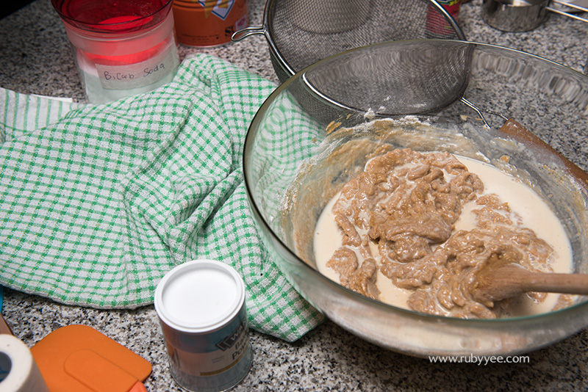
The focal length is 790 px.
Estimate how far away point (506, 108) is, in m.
0.769
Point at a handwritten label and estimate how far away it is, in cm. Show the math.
Position in the image: (137, 72)
Edge pixels: (100, 81), (177, 62)
Apparent size = sqrt((177 - 100)^2 + (81 - 62)^2) = 79 px
Actual size: about 8.1 cm
Distance from the camera = focal length * actual size / apparent size = 790 * 8.1 / 79 = 81.0 cm
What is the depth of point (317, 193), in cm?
74.0
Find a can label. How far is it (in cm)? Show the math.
Position in the image: (210, 351)
Edge pixels: (173, 364), (248, 339)
Apparent size = sqrt((248 - 173)^2 + (364 - 339)^2) = 79 px
Actual size: about 6.0 cm
Distance from the camera = focal length * actual size / apparent size = 790 * 6.0 / 79 = 60.0 cm
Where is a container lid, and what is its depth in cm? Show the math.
Position in the image: (199, 296)
Edge pixels: (155, 306), (244, 285)
Apparent size = sqrt((244 - 155)^2 + (306 - 285)^2) = 91 px
Actual size: about 6.8 cm
Distance from the camera = focal length * actual size / apparent size = 790 * 6.8 / 91 = 59.0 cm
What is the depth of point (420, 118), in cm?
78.8
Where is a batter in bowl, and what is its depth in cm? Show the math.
Position in the image: (437, 234)
Edge pixels: (318, 223), (569, 245)
Apparent size = sqrt((569 - 318)^2 + (245 - 223)^2) = 252 px
Actual size: about 22.0 cm
Distance from the camera = focal length * actual size / apparent size = 790 * 22.0 / 252 = 69.0 cm
